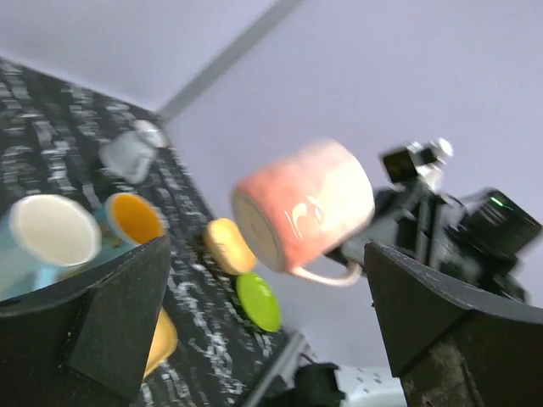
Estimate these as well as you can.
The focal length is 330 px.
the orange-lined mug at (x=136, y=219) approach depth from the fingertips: 0.198 m.
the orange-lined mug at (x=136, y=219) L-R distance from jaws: Left 0.188 m.
